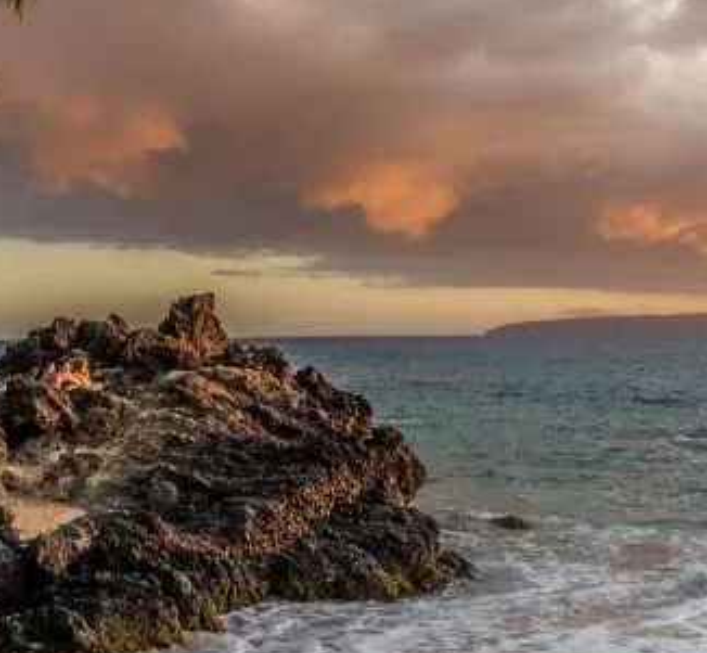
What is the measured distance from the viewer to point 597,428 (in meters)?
51.6

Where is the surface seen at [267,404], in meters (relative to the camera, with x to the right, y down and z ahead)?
(-1.85, 1.67, 25.88)

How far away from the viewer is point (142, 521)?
16.4 metres

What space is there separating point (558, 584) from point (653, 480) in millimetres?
15371

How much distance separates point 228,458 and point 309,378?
945 cm

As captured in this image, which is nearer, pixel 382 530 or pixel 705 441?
pixel 382 530

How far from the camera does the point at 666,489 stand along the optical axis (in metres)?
31.5

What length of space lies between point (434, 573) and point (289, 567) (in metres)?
2.41

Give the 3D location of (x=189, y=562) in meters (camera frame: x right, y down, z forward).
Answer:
(-2.16, 3.12, 16.04)

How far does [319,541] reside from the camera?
18.6 m

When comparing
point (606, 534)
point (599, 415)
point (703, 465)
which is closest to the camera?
point (606, 534)

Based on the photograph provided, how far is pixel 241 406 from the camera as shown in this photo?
25.4 m

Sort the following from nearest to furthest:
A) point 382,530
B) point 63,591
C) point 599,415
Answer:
point 63,591, point 382,530, point 599,415

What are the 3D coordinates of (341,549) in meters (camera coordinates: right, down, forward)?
(-0.16, 3.38, 18.27)

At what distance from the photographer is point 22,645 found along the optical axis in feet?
43.7

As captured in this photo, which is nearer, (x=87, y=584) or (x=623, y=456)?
(x=87, y=584)

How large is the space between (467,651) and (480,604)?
2.99m

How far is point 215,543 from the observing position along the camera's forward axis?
56.3 feet

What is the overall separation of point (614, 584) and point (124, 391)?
1193cm

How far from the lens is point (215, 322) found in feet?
105

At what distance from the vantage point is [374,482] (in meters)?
23.7

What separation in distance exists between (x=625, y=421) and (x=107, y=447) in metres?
37.0

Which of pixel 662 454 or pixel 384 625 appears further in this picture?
pixel 662 454
